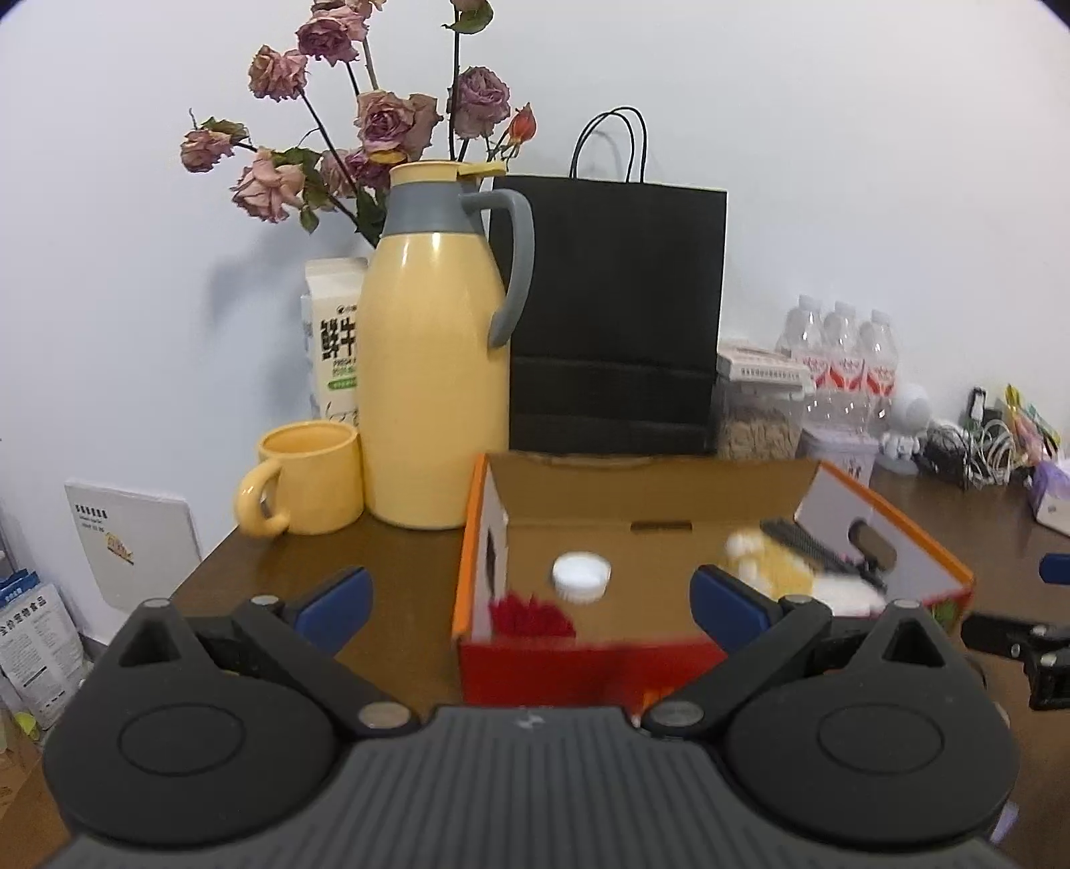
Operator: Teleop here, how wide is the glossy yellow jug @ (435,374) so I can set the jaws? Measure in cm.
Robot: Something like 12.8 centimetres.
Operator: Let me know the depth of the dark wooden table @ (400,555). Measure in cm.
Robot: 39.1 centimetres, roughly.
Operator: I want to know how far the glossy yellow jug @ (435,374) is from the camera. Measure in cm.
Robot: I'd say 38.6 centimetres.
